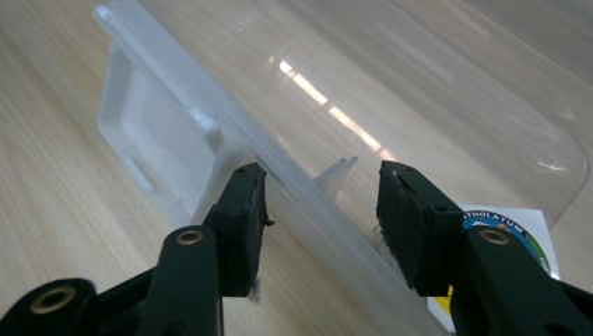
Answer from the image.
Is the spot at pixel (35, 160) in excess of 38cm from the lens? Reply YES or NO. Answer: NO
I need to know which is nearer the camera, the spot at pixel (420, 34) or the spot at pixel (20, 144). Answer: The spot at pixel (20, 144) is the nearer one.
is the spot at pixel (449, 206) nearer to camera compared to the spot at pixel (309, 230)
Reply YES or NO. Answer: YES
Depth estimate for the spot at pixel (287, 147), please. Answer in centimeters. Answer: Its depth is about 18.9cm.
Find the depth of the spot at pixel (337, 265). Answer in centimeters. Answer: Its depth is about 16.5cm.
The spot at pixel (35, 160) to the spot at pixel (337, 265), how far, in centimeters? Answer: Roughly 18.9cm.
